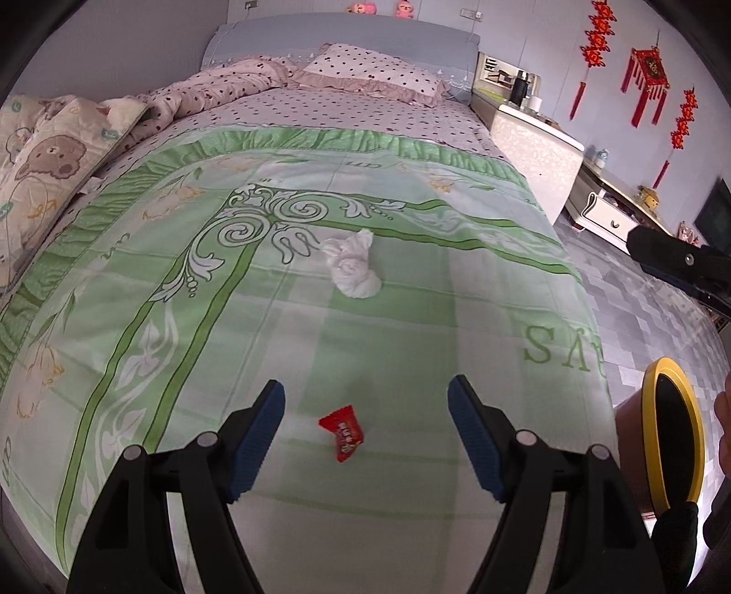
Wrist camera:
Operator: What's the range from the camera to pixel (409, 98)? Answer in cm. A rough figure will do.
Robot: Approx. 108 centimetres.
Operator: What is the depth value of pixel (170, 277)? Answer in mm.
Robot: Approx. 261 millimetres.
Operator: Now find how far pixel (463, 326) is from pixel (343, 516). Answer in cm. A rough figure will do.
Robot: Approx. 20 centimetres.
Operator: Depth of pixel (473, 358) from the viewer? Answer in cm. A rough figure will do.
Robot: Approx. 24 centimetres.
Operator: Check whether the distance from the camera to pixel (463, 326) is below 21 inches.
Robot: Yes.
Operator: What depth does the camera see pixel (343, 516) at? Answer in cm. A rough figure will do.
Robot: Approx. 15 centimetres.
